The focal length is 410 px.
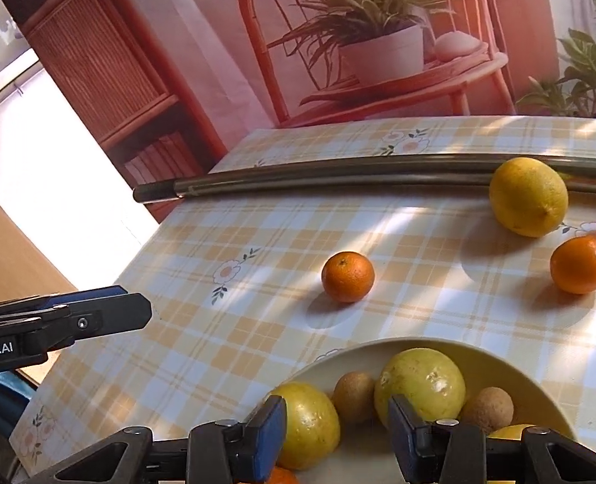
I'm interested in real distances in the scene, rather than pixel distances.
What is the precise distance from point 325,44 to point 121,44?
1.100ft

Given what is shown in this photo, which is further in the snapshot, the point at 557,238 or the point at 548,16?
the point at 548,16

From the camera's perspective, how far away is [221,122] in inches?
27.62

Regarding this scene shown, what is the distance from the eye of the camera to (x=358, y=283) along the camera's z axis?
0.284 metres

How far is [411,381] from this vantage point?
184 mm

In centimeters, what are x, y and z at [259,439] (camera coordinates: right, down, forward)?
(-1.0, 4.8, 9.5)

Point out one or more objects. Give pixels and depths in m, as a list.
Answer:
- lone mandarin [348,277]: 0.284 m
- bowl [535,392]: 0.165 m
- metal pole [355,179]: 0.398 m
- large lemon [529,197]: 0.242 m

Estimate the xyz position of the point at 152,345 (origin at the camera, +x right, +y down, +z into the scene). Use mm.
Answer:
(-140, 94, 370)

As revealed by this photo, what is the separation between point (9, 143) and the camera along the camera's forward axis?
0.984 meters

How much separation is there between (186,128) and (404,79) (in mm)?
381

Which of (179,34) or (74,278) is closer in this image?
(179,34)

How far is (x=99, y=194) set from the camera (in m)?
1.208

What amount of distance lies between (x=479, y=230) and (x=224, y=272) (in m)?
0.237

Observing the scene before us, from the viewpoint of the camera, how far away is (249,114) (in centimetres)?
70.3

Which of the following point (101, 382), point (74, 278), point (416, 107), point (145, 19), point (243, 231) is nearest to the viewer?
point (101, 382)

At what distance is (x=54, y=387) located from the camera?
0.400 meters

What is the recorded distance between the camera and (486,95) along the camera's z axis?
0.674 m

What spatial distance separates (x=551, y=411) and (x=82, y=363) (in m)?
0.441
